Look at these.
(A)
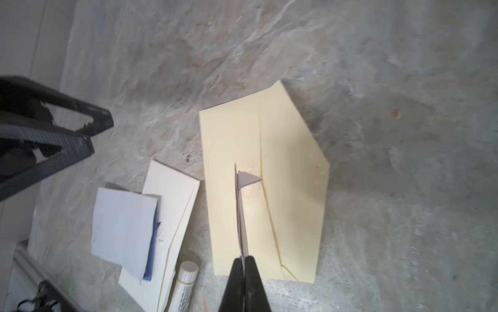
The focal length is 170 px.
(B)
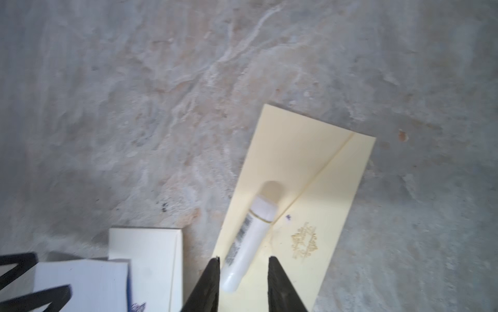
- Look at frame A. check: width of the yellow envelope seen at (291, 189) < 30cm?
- Yes.
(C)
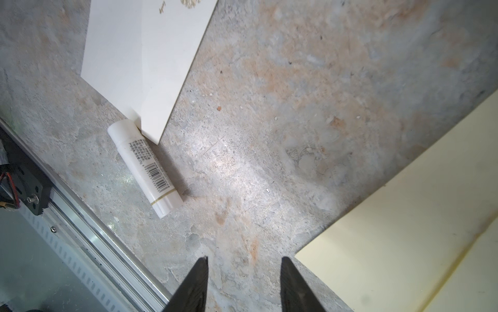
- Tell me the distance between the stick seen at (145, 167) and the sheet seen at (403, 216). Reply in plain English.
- Around 20.0cm, point to point.
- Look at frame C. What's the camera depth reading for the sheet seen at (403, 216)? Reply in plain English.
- It's roughly 11.5cm from the lens.
